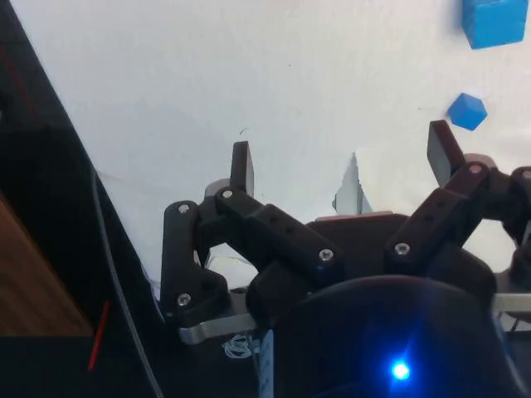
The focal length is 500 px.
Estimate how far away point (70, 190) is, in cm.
147.1
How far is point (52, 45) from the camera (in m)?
0.584
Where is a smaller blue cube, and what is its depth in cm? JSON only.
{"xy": [467, 112], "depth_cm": 59.7}
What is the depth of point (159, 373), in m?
1.111
